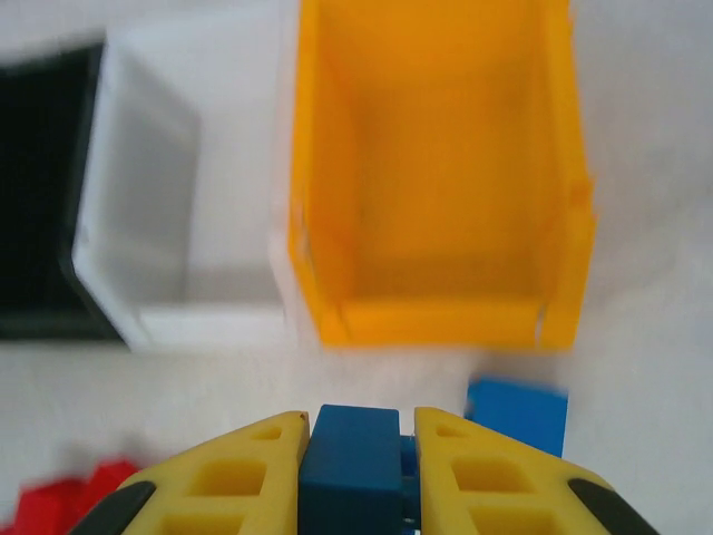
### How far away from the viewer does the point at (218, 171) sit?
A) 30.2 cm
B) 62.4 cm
A

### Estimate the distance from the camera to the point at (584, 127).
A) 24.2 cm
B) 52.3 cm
A

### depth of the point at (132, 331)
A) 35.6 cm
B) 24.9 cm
B

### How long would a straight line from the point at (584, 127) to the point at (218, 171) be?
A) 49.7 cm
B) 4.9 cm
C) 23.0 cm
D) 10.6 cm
C

